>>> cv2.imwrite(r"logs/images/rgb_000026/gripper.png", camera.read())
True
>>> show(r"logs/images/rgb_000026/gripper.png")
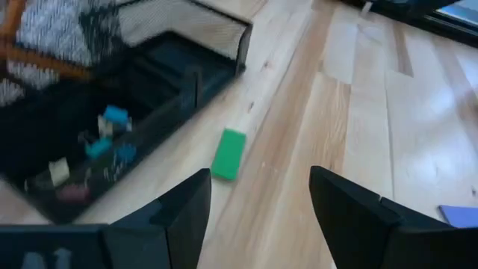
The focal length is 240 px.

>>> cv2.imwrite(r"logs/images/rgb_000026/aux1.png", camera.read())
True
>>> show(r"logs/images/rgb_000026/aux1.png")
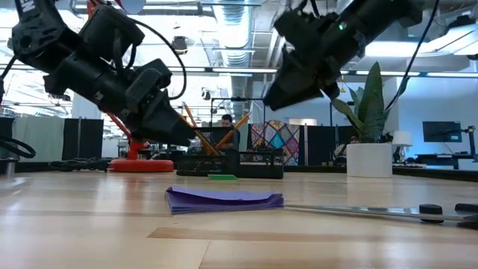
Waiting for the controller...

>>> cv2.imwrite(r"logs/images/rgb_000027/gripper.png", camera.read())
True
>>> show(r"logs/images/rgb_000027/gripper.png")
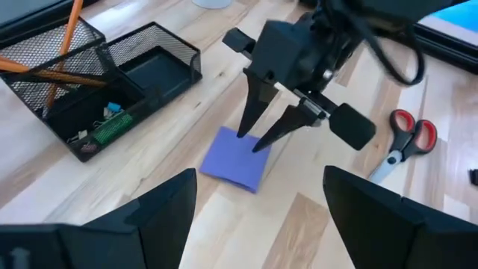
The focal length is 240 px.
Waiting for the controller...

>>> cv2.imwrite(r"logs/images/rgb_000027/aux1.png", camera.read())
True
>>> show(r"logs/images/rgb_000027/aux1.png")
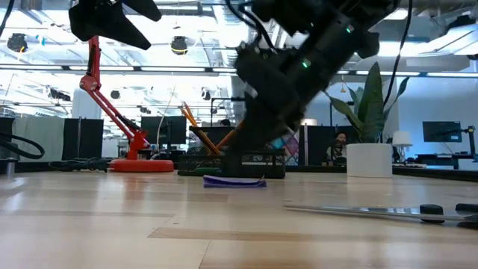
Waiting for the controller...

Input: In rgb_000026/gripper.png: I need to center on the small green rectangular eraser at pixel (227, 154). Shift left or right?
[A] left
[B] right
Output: A
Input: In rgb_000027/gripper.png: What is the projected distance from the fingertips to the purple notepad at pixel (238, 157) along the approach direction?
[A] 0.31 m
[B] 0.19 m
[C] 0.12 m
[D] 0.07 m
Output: B
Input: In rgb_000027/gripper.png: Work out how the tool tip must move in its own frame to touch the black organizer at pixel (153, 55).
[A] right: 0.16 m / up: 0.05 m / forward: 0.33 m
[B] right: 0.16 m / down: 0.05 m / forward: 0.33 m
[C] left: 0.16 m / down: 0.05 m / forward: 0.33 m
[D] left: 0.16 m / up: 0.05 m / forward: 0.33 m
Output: D
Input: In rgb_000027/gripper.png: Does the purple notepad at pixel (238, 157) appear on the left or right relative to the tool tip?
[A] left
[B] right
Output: A
